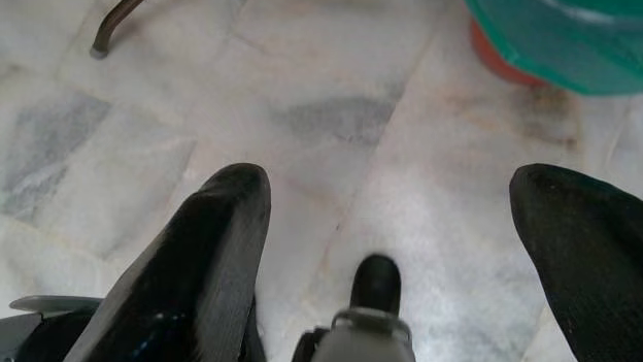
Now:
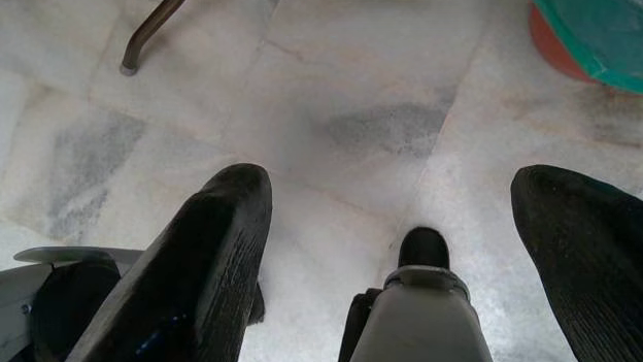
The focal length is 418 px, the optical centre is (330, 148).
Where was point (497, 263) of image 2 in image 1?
[434, 245]
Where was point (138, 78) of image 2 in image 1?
[107, 62]
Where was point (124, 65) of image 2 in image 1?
[94, 47]
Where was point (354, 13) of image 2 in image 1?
[316, 14]
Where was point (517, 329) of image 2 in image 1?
[450, 307]
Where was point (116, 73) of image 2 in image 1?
[86, 56]
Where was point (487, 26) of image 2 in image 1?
[434, 31]
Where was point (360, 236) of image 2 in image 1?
[309, 217]
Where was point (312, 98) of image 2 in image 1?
[272, 88]
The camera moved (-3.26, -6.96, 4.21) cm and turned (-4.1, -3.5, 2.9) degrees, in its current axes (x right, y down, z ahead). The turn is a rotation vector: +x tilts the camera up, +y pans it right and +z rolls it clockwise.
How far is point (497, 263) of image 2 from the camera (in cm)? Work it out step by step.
In image 1: (434, 245)
Lens distortion: small
Corrected for the turn = (434, 245) rotated by (4.1, 3.5, -2.9) degrees = (464, 209)
Shift in y = 209 - 263 = -54 px
Pixels from centre = 209 - 148 = 61 px
Depth = (focal length * move down - pixels from centre * move ahead) / shift = (418 * (-6.96) - 61 * 4.21) / (-54) = (-2909.28 - 256.81) / (-54) = -3166.09 / (-54) = 58.6 cm
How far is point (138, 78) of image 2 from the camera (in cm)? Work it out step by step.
In image 1: (107, 62)
Lens distortion: small
Corrected for the turn = (107, 62) rotated by (4.1, 3.5, -2.9) degrees = (131, 44)
Shift in y = 44 - 78 = -34 px
Pixels from centre = 44 - 148 = -104 px
Depth = (focal length * move down - pixels from centre * move ahead) / shift = (418 * (-6.96) - (-104) * 4.21) / (-34) = (-2909.28 - (-437.84)) / (-34) = -2471.44 / (-34) = 72.7 cm
